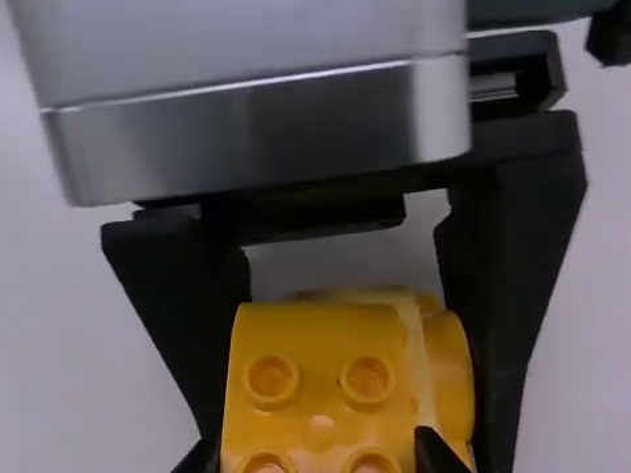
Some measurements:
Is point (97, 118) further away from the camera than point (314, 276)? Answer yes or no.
no
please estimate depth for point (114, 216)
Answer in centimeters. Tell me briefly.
19.9 cm from the camera.
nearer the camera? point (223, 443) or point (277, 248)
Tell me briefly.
Point (223, 443), it seems.
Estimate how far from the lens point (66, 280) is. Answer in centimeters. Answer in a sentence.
It's roughly 18.1 cm from the lens.
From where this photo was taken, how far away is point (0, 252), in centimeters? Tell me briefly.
Roughly 19.0 cm.
